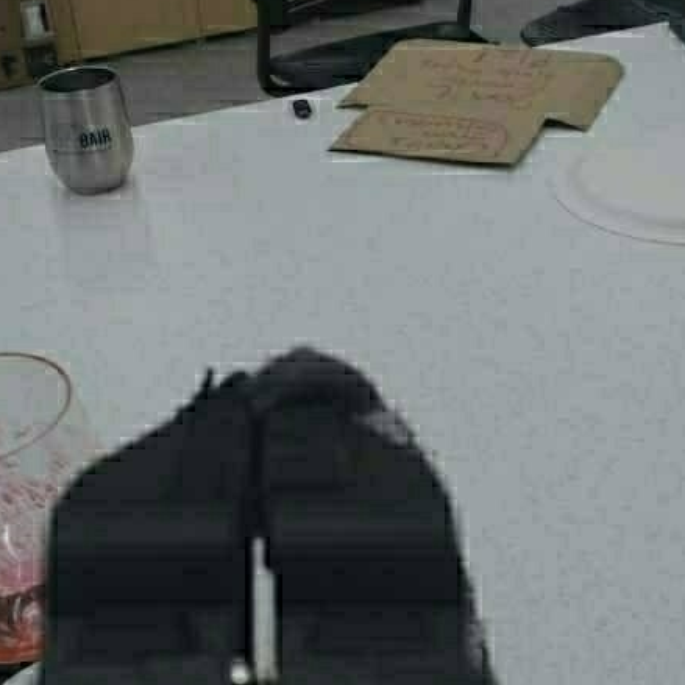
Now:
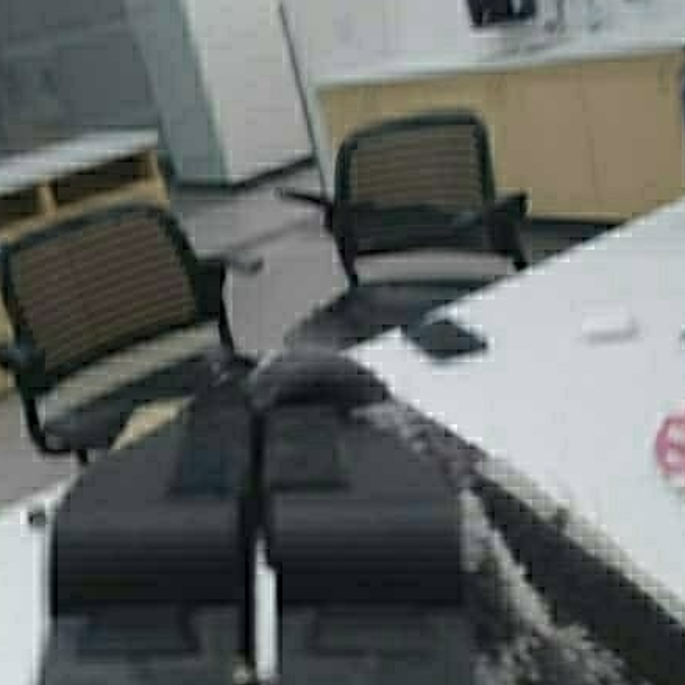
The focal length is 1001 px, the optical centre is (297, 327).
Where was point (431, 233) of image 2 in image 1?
out of view
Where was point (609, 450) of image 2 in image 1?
out of view
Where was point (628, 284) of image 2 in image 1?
out of view
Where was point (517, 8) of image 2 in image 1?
out of view
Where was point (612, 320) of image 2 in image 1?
out of view
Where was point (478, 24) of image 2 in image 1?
out of view
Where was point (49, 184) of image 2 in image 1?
out of view
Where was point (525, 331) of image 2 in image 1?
out of view
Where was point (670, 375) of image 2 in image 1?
out of view
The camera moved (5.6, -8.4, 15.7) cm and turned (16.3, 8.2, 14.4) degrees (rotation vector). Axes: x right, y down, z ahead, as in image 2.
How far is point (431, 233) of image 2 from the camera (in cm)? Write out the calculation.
Same point in image 1: out of view, so can't triangulate
Estimated depth ≈ 218.1 cm
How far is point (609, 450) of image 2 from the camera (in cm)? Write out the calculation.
Same point in image 1: out of view, so can't triangulate
Estimated depth ≈ 78.3 cm
